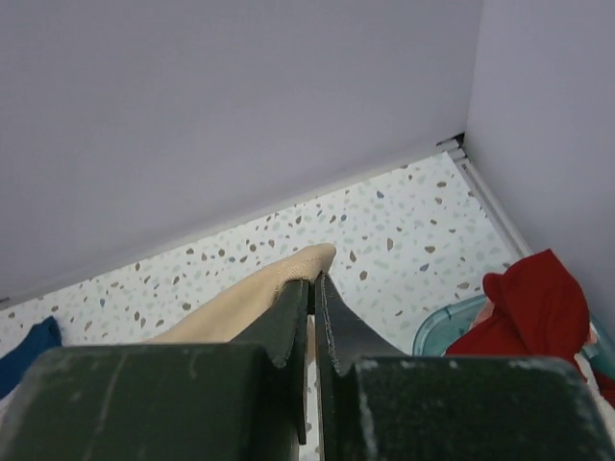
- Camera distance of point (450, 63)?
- Around 66.4 cm.
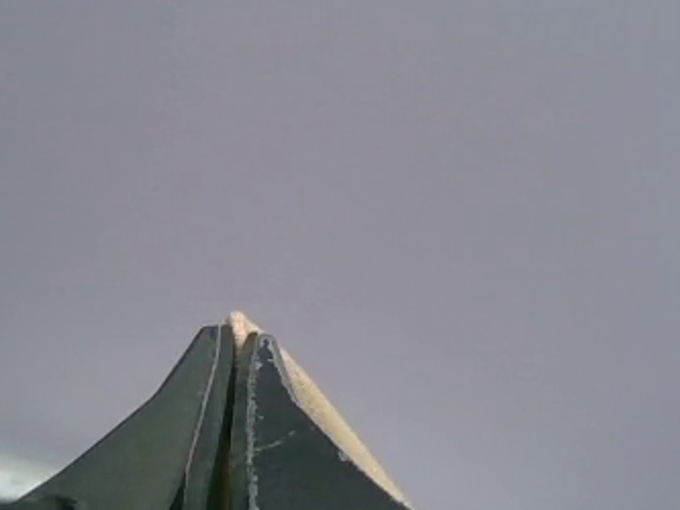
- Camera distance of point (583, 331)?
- Around 86.4 cm.
